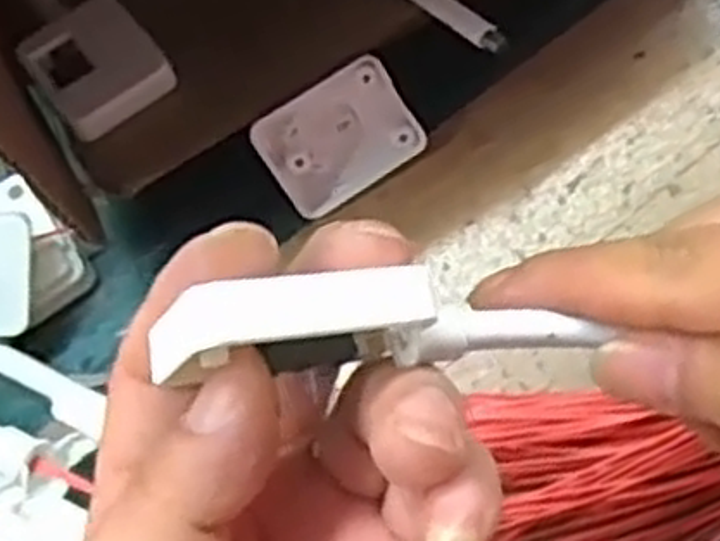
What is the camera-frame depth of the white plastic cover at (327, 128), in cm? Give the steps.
Edge pixels: (273, 178), (402, 97)
Real size across the line of sight ≈ 5.0 cm
Size in the image = sqrt((402 - 273)^2 + (178 - 97)^2) = 152 px
Focal length ≈ 1110 px
Depth = focal length * real size / size in the image = 1110 * 5.0 / 152 = 36.5 cm
